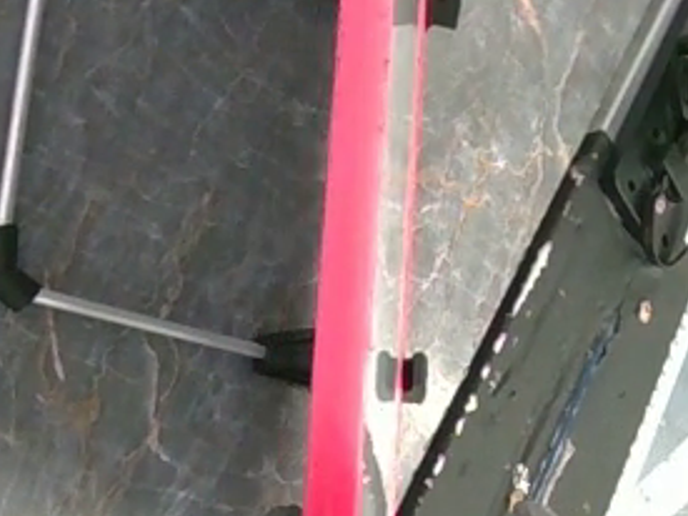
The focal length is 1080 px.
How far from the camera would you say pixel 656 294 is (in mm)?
567

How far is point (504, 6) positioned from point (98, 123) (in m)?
0.223

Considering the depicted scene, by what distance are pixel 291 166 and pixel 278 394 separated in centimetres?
8.4

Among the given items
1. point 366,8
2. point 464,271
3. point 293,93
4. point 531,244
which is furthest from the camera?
point 531,244

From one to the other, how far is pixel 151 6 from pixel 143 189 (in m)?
0.061

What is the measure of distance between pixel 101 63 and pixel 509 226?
0.207m

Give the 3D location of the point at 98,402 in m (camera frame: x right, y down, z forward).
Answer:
(-0.077, 0.046, 0.343)

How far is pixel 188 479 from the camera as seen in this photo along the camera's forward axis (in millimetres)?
361

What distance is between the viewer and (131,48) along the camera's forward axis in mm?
366

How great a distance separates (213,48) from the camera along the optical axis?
0.389 meters

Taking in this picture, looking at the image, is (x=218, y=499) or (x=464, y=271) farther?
(x=464, y=271)

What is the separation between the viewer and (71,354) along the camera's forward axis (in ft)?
1.110

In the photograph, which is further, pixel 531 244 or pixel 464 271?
pixel 531 244

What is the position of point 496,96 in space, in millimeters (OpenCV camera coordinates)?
(69, -71, 494)

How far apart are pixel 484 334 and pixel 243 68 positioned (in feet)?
0.520

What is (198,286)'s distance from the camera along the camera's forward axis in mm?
374

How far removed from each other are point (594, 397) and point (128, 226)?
0.263 m

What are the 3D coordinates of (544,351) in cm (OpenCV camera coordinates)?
(9.4, 4.4, 49.9)

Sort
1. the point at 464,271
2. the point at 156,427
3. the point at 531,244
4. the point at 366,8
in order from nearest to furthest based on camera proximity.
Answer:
the point at 366,8
the point at 156,427
the point at 464,271
the point at 531,244

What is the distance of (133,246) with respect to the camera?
358 mm

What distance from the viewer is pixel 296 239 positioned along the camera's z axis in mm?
405

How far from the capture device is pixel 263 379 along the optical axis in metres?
0.387
